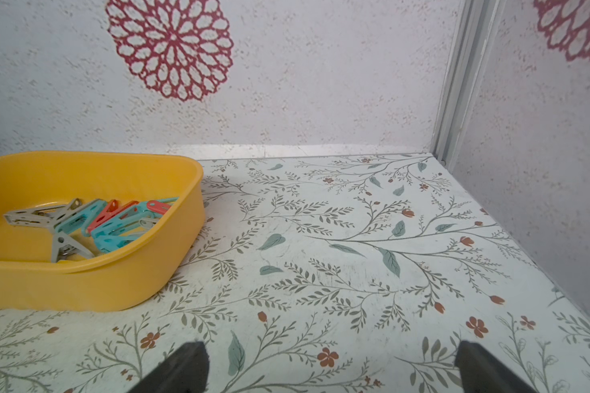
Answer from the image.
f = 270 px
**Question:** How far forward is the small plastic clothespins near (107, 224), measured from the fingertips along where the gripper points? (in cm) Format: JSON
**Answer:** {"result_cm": 19}

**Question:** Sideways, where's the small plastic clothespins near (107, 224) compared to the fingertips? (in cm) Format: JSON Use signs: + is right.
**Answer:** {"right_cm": -25}

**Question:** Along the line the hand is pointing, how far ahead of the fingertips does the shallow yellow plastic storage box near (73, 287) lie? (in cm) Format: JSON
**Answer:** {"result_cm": 9}

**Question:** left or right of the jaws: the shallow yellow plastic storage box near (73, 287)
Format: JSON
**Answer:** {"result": "left"}

